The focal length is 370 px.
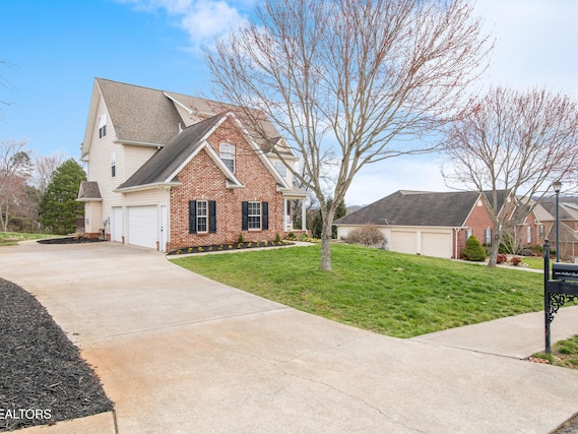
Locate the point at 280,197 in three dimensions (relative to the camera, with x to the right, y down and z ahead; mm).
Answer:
(-428, -1002, 19449)

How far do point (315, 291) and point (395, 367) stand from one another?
4017 mm

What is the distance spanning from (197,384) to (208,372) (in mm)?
324

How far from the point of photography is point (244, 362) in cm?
450

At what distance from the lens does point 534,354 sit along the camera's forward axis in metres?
5.19

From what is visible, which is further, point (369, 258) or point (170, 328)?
point (369, 258)

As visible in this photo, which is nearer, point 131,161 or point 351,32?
point 351,32

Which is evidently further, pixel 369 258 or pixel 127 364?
pixel 369 258

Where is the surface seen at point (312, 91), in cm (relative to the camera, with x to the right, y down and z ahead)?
(63, -336, 1004)

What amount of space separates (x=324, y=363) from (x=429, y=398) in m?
1.27

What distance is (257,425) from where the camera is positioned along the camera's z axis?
3116 mm

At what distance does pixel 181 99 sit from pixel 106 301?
63.3 ft

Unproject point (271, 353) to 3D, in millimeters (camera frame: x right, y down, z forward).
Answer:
(-225, 1765, 4837)

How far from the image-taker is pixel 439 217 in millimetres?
29604

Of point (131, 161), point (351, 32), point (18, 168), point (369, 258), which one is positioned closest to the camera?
point (351, 32)

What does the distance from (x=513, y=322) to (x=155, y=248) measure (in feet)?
44.9

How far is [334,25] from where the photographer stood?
9.34m

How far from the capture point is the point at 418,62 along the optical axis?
8.96 m

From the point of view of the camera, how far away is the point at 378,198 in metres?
35.8

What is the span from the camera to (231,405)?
3.44 metres

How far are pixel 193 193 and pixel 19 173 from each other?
34.0 meters

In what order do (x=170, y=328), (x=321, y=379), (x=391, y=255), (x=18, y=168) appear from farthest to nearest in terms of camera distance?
(x=18, y=168) → (x=391, y=255) → (x=170, y=328) → (x=321, y=379)

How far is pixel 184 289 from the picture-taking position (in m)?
8.74
